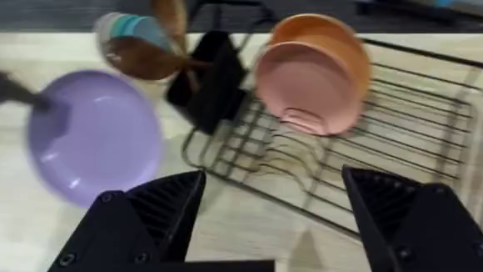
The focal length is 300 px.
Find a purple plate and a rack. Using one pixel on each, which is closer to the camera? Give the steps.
Purple plate: at (95, 133), depth ≈ 38.5 cm
Rack: at (400, 158), depth ≈ 49.3 cm
Comparison: 38.5 < 49.3
Closer to the camera: purple plate
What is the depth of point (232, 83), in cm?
53.4
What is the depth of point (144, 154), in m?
0.384
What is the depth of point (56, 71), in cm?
72.4
